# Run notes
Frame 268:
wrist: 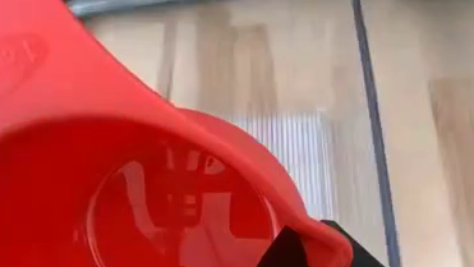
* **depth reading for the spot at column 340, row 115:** 0.266 meters
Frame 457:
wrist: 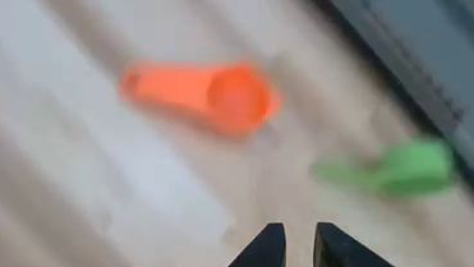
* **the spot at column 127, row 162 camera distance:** 0.349 meters
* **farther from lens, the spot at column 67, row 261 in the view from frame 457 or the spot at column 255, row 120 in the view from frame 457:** the spot at column 255, row 120 in the view from frame 457
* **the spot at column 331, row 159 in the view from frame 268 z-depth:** 0.253 meters
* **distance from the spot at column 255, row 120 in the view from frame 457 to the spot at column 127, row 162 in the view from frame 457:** 0.114 meters
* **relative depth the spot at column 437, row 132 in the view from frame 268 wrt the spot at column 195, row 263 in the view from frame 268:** 0.114 meters
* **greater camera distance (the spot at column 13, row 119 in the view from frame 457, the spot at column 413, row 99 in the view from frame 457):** the spot at column 413, row 99 in the view from frame 457
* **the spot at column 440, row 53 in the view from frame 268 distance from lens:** 0.269 meters
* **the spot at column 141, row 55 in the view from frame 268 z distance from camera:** 0.331 meters
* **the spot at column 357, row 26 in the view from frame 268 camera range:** 0.295 meters
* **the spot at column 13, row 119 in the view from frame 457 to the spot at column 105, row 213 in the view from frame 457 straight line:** 0.101 meters
